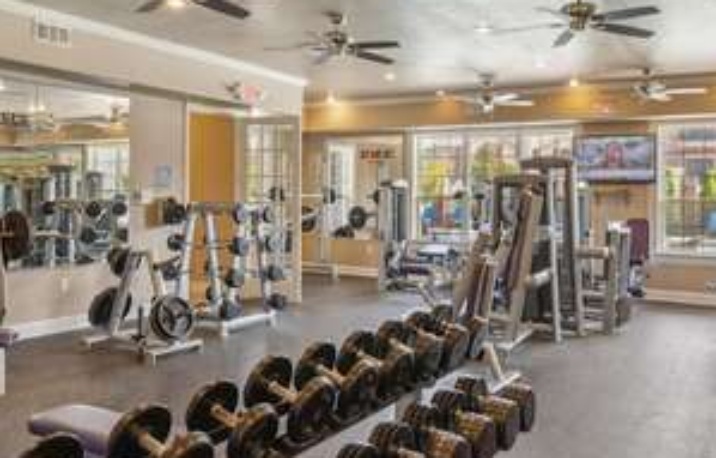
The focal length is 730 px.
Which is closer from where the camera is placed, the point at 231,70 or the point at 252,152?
the point at 231,70

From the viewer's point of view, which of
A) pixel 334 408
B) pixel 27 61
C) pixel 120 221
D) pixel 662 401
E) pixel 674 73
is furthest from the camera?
pixel 674 73

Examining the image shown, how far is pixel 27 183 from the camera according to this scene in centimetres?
627

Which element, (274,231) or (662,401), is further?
(274,231)

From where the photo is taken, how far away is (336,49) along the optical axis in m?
6.13

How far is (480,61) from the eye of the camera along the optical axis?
7.87m

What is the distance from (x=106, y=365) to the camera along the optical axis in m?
5.16

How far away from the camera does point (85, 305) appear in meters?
6.75

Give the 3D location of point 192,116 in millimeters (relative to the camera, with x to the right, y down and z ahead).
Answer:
(-1995, -1345, 9092)

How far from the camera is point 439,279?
843 cm

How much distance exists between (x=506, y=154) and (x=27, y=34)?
257 inches

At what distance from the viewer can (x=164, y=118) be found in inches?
287

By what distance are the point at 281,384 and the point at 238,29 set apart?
5.12 metres

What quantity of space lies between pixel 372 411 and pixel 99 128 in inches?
214

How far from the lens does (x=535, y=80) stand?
9.01m

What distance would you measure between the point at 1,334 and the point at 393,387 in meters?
2.96

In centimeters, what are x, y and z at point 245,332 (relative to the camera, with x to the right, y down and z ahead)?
(-101, 95, 663)

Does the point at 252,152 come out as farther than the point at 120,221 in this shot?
Yes

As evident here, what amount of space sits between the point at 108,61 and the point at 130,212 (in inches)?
54.0

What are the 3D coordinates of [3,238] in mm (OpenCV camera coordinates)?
(-2291, 77, 4848)

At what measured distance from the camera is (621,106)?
8757mm

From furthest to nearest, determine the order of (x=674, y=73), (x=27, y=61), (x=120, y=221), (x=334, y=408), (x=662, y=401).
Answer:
(x=674, y=73) → (x=120, y=221) → (x=27, y=61) → (x=662, y=401) → (x=334, y=408)

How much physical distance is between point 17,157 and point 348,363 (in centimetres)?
485
